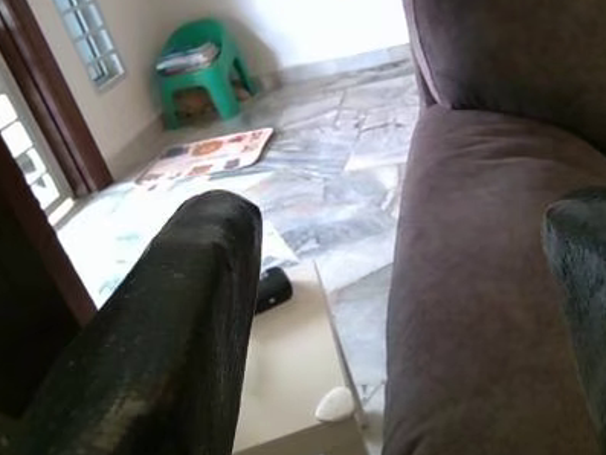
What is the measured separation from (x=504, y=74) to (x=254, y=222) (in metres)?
0.744

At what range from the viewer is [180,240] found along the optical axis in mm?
81

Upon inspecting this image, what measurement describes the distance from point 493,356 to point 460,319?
0.047 m

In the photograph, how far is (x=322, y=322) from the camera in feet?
2.875

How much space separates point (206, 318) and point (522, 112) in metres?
0.775

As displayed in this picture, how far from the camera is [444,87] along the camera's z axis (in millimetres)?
820

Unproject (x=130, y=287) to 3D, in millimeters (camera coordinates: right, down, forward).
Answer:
(-19, 7, 72)

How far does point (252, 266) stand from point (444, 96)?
2.565ft

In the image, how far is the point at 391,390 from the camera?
1.477 ft

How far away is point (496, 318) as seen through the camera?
1.414 feet

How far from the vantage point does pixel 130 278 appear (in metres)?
0.074

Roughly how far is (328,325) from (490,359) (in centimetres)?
47.5

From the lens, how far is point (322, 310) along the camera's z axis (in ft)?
2.948

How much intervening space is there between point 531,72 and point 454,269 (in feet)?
1.241

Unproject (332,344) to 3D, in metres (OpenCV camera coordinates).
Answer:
(0.039, 0.152, 0.832)

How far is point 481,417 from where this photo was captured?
0.372 metres

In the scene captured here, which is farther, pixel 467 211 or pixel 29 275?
pixel 29 275

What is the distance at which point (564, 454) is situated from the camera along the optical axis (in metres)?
0.341

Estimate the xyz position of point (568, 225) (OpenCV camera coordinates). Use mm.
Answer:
(40, 0, 90)
